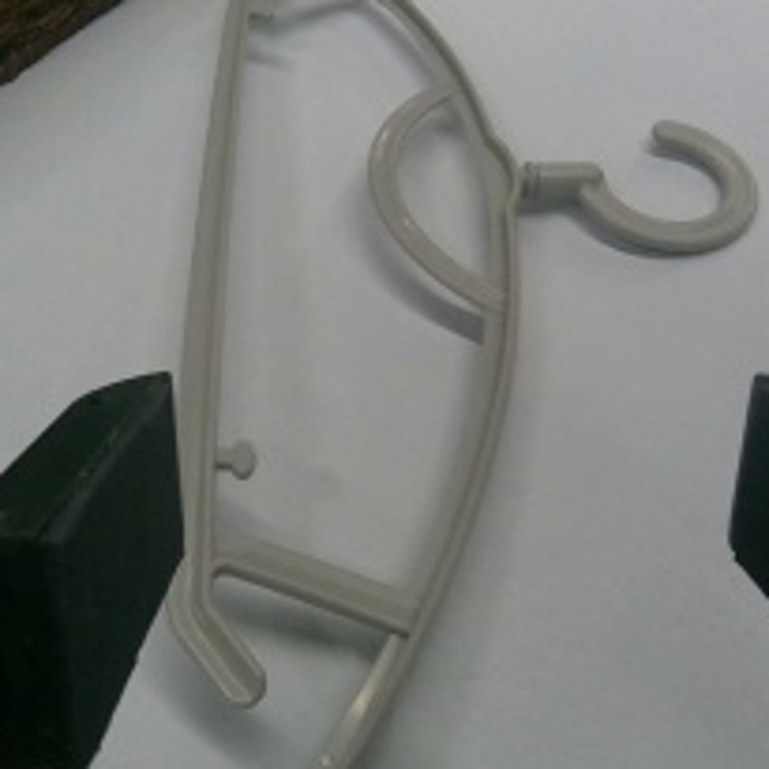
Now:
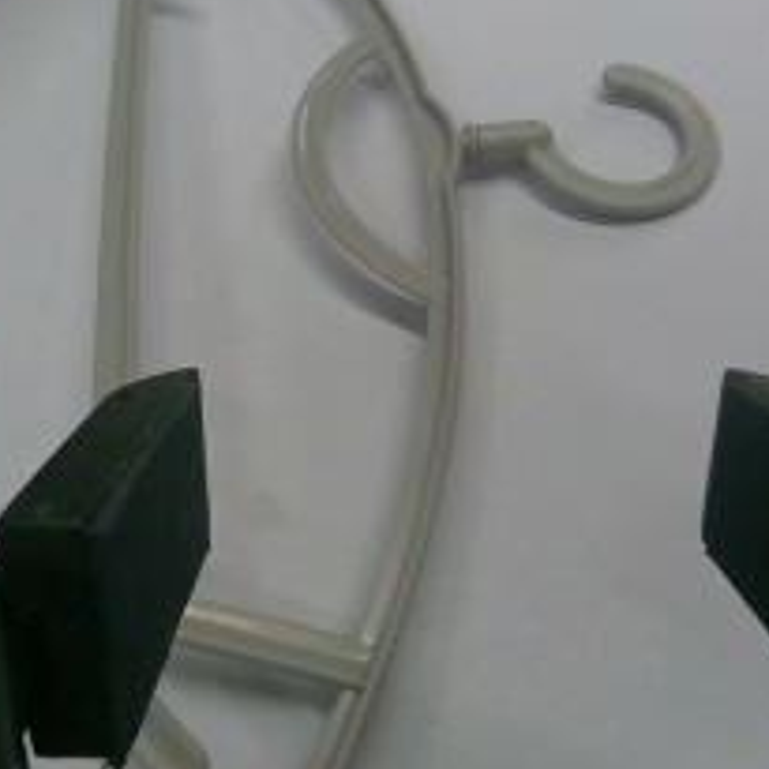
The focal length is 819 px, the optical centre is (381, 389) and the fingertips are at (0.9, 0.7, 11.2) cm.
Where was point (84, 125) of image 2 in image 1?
[180, 150]
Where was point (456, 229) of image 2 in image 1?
[514, 250]
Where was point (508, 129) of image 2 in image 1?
[564, 169]
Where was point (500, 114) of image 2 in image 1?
[557, 156]
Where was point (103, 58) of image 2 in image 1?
[200, 95]
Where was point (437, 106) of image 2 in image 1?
[499, 144]
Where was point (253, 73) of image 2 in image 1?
[333, 113]
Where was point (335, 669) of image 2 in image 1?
[385, 613]
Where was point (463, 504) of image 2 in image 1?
[509, 488]
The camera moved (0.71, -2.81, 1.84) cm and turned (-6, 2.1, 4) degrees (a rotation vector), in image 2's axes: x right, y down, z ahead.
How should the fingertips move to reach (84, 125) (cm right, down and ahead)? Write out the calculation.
Match in image 1: (180, 150)
Lens distortion: small
Corrected for the turn = (180, 150) rotated by (6, -2.1, -4) degrees = (120, 67)
Shift in y = 67 − 125 = -58 px
Pixels from centre = 67 − 389 = -322 px
Depth = (focal length × move down − pixels from centre × move ahead) / shift = (819 × (-2.81) − (-322) × 1.84) / (-58) = (-2301.39 − (-592.48)) / (-58) = -1708.91 / (-58) = 29.5 cm
Right of the camera = (x − centre x) × depth / focal length = (84 − 381) × 29.5 / 819 = -10.7 cm
Down from the camera = (y − centre y) × depth / focal length = (125 − 389) × 29.5 / 819 = -9.5 cm
From the fingertips = (right, down, depth) − fingertips = (-10.7, -9.5, 29.5) − (0.9, 0.7, 11.2) = (-11.6, -10.2, 18.3) cm
Would the fingertips close on that exact spot? no
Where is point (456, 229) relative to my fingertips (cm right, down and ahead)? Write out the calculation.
Match in image 1: (514, 250)
Lens distortion: small
Corrected for the turn = (514, 250) rotated by (6, -2.1, -4) degrees = (473, 153)
Shift in y = 153 − 229 = -76 px
Pixels from centre = 153 − 389 = -236 px
Depth = (focal length × move down − pixels from centre × move ahead) / shift = (819 × (-2.81) − (-236) × 1.84) / (-76) = (-2301.39 − (-434.24)) / (-76) = -1867.15 / (-76) = 24.6 cm
Right of the camera = (x − centre x) × depth / focal length = (456 − 381) × 24.6 / 819 = 2.3 cm
Down from the camera = (y − centre y) × depth / focal length = (229 − 389) × 24.6 / 819 = -4.8 cm
From the fingertips = (right, down, depth) − fingertips = (2.3, -4.8, 24.6) − (0.9, 0.7, 11.2) = (1.4, -5.5, 13.4) cm
Would the fingertips close on that exact spot? no
